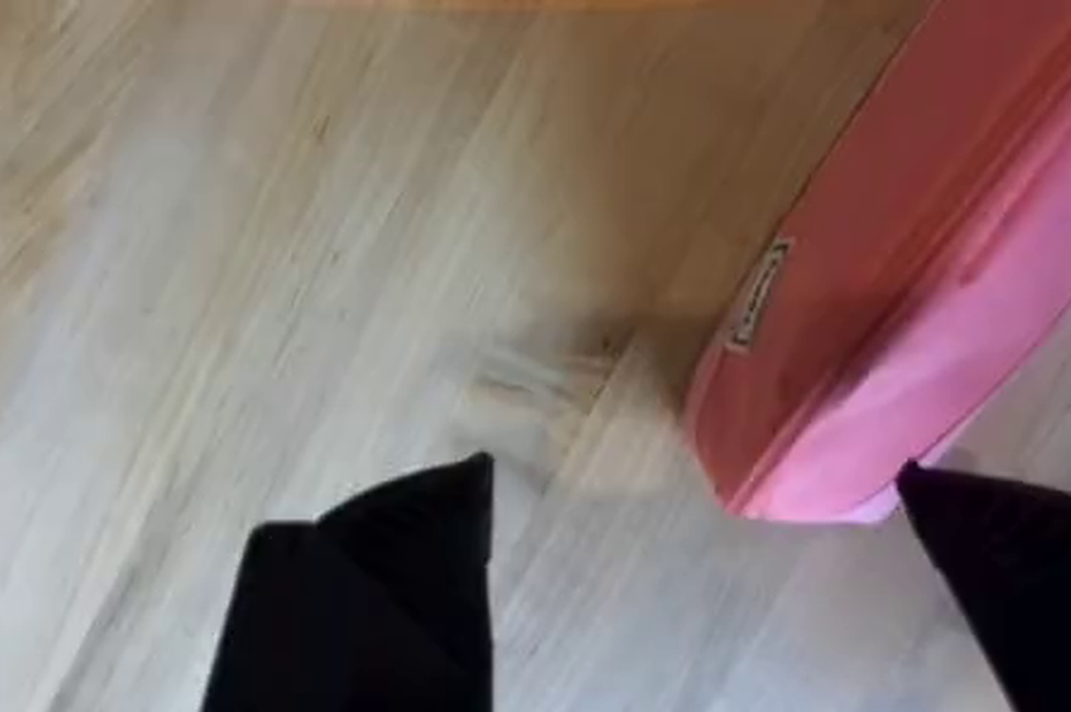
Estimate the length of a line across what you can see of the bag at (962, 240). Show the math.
Actual size ≈ 8.2 cm
Edges: (834, 151), (1063, 310)
Apparent size = √((1063 − 834)² + (310 − 151)²) = 279 px
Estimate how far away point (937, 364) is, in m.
0.238
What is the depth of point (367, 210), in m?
0.344
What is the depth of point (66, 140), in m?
0.368
